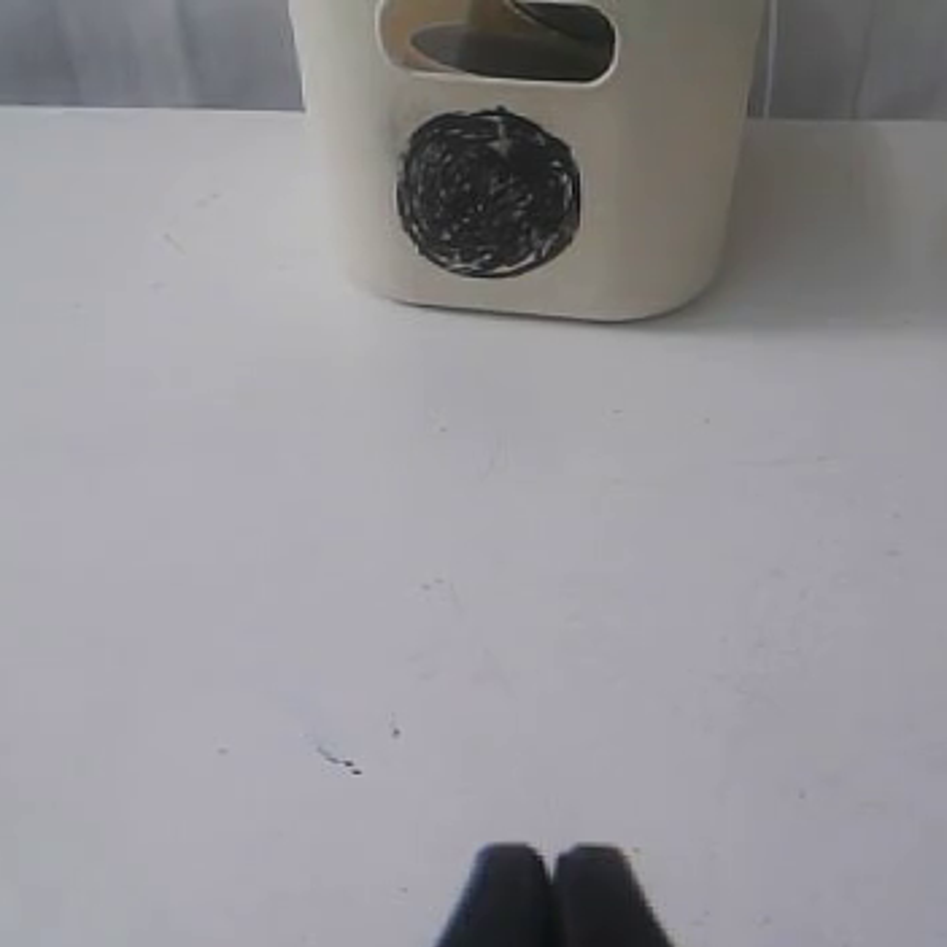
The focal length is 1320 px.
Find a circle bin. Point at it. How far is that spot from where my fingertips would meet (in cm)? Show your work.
Where the fingertips would meet: at (550, 941), depth ~ 12.0 cm
Circle bin: at (527, 160), depth ~ 45.3 cm
Forward = object depth - fingertip depth = 45.3 - 12.0 = 33.3 cm
Right of the fingertips ~ -0.3 cm
Down from the fingertips ~ -17.7 cm
Distance = sqrt(forward**2 + right**2 + down**2) = sqrt(33.3**2 + (-0.3)**2 + (-17.7)**2) = 37.7 cm
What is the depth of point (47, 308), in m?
0.51
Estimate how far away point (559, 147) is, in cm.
44.9
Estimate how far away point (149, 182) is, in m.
0.61
